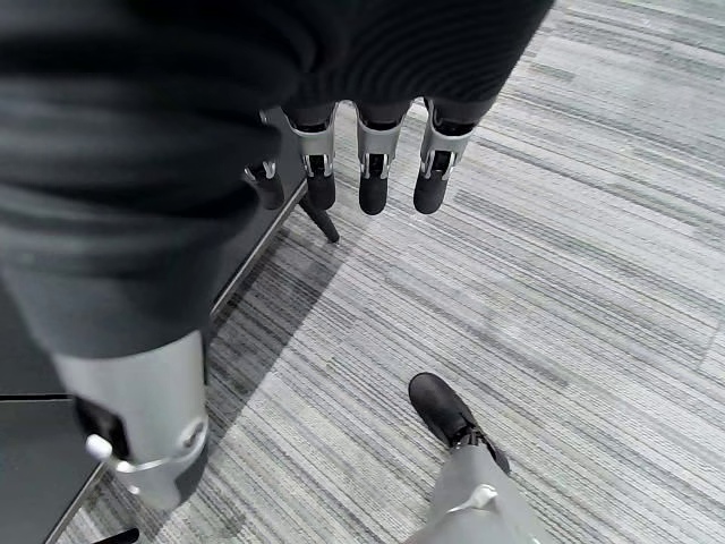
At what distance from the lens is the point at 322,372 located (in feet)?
2.068

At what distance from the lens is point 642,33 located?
2.165 feet

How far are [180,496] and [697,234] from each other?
0.748 metres

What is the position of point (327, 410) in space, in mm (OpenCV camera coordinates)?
(-29, 207, 609)

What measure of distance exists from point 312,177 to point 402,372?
47.9 cm

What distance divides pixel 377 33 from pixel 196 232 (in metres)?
0.048

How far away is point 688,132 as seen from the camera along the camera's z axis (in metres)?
0.587

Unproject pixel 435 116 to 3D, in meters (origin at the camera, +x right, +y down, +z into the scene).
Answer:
(0.027, -0.052, 0.108)

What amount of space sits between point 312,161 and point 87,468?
1.497ft

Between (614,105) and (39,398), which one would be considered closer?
(39,398)

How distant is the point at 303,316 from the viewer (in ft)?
2.198

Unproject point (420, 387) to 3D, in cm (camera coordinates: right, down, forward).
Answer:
(12.0, 15.5, 56.6)

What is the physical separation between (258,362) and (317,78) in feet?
2.098

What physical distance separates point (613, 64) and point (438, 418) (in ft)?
2.362

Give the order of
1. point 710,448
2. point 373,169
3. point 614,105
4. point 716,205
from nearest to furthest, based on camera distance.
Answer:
1. point 373,169
2. point 710,448
3. point 716,205
4. point 614,105

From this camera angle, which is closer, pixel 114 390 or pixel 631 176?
pixel 114 390

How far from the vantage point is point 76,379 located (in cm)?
6.7

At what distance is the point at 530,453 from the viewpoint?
1.697 feet

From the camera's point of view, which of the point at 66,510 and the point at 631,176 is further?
the point at 631,176

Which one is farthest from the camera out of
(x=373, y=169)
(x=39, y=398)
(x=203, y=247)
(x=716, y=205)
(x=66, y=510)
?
(x=716, y=205)

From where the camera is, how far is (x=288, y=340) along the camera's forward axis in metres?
0.664

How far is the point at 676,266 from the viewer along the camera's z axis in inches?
21.17

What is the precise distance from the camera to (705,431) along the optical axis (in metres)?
0.474
